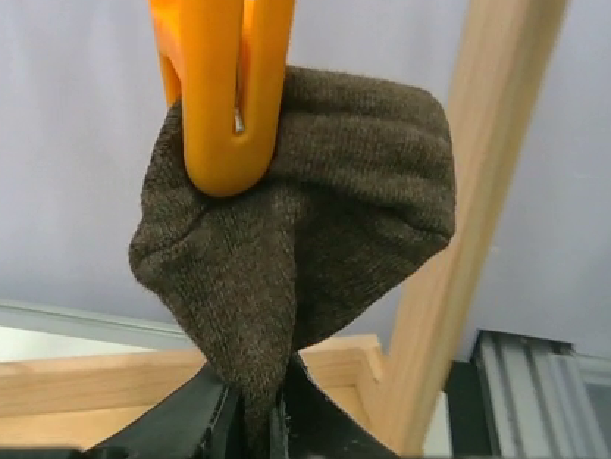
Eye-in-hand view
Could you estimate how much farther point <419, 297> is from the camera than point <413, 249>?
~20.5cm
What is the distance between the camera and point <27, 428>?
~43.9cm
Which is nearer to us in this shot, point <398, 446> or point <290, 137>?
point <290, 137>
